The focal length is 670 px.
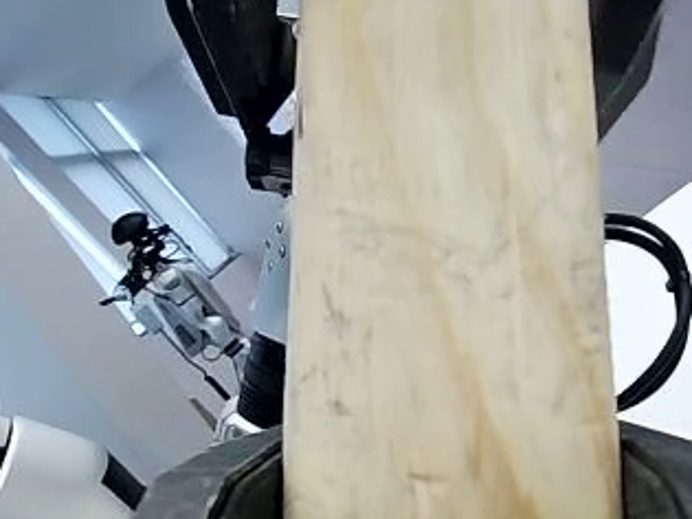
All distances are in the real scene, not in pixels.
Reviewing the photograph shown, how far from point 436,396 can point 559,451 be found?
0.016 m

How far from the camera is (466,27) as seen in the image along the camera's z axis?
0.092 metres

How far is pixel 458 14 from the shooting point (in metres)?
0.093

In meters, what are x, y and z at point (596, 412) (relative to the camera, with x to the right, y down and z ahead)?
(0.029, 0.017, 0.073)

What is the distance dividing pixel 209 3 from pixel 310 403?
8.9 centimetres

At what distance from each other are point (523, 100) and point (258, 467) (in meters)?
0.055

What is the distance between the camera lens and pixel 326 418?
7.8 cm

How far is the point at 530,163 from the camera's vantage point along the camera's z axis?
0.084m

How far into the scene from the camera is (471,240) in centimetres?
8.1

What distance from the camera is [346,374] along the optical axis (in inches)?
3.11

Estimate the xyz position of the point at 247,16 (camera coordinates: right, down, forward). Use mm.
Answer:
(-18, -45, 146)

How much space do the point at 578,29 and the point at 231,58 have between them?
0.243ft

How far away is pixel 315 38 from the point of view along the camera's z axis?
9.7 cm

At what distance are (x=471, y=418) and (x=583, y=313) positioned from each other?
19 mm

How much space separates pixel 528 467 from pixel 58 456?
0.329 metres

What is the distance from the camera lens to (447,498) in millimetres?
72

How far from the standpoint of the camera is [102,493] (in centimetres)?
34.8

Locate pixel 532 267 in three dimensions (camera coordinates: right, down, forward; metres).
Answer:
(0.022, 0.001, 0.079)
